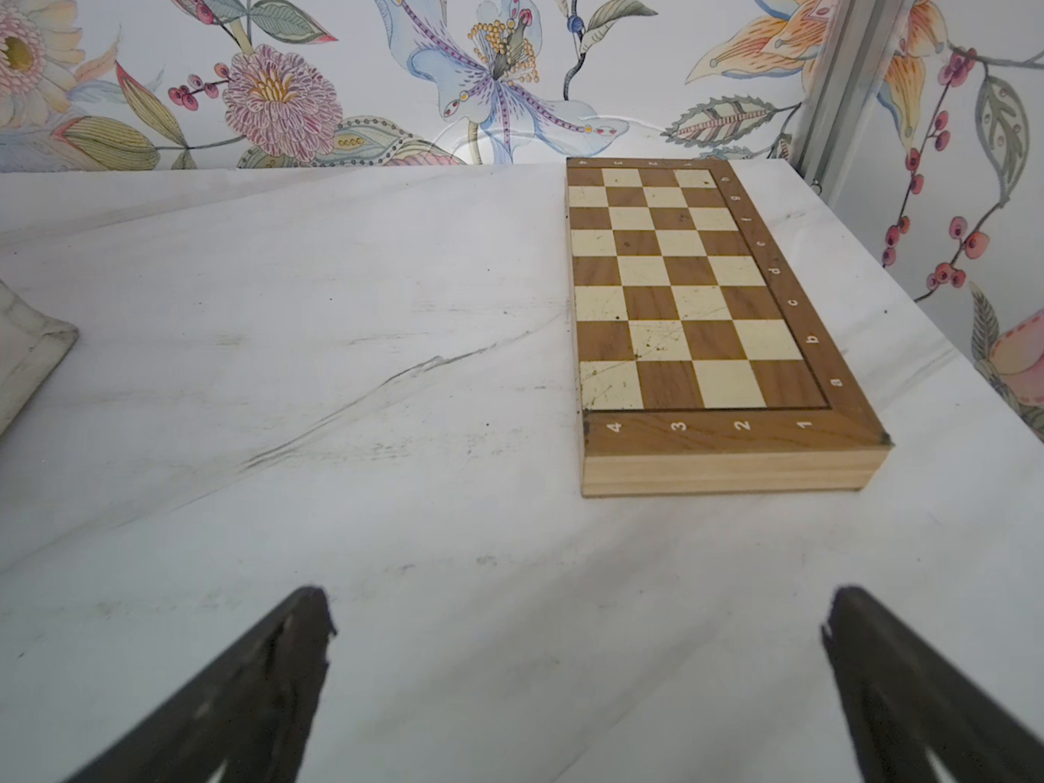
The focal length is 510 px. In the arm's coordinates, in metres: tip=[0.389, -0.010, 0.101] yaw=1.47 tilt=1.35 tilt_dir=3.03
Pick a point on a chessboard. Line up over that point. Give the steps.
Chessboard: at (718, 389)
Spot straight below the gripper: (566, 765)
Offset right in the picture ~ 0.062 m
Offset up in the picture ~ 0.114 m
Picture right, in the arm's axes = (cos(yaw), sin(yaw)) = (cos(1.47), sin(1.47)) = (0.101, 0.995)
Picture up, in the arm's axes = (-sin(yaw), cos(yaw)) = (-0.995, 0.101)
Move = offset right * picture right + offset up * picture up = 0.062 * (0.101, 0.995) + 0.114 * (-0.995, 0.101) = (-0.107, 0.073) m
Goal = tip + move = (0.389, -0.010) + (-0.107, 0.073) = (0.282, 0.063) m
Distance to move = sqrt((-0.107)**2 + 0.073**2) = 0.130 m
Lined up to begin with (within 0.02 m)? 0.130 >= 0.02, so no
